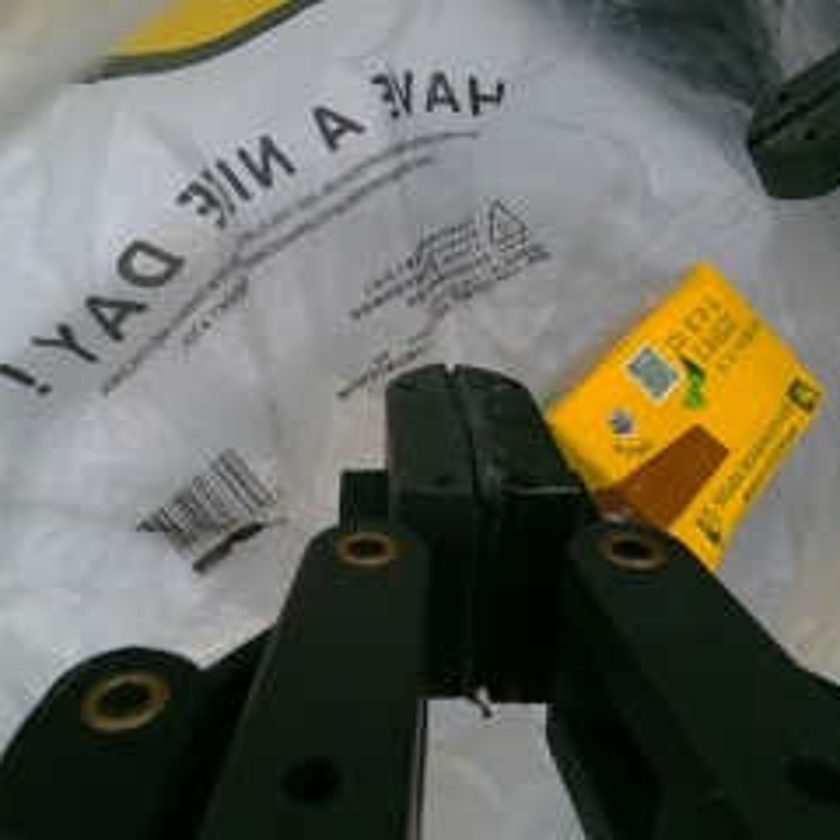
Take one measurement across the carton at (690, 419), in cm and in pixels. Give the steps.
Real size ≈ 3.9 cm
Edge pixels: (617, 344), (761, 492)
Size in the image = √((761 - 617)² + (492 - 344)²) = 206 px
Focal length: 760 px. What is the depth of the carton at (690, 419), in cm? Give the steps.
Depth = focal length · real size / size in the image = 760 · 3.9 / 206 = 14.4 cm
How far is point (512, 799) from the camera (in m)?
0.211
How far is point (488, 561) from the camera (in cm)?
8.4
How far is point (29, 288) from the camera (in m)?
0.227
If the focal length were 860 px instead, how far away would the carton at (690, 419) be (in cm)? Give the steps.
Depth = focal length · real size / size in the image = 860 · 3.9 / 206 = 16.3 cm
